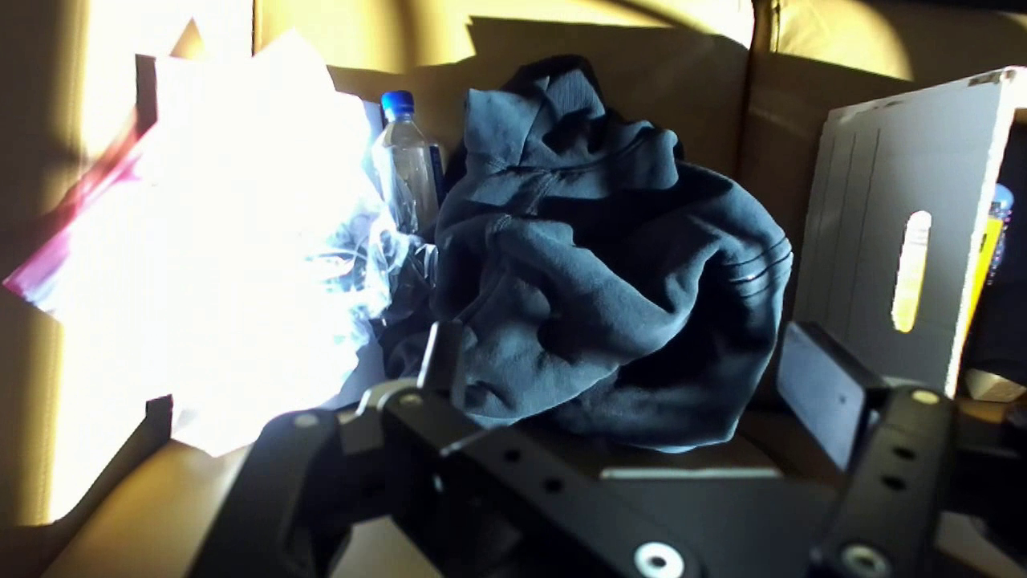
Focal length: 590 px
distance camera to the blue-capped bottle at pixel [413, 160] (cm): 61.2
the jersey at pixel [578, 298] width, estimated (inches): 12.3
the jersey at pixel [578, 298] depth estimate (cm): 47.8
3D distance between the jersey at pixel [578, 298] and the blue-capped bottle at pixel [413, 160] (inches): 9.9
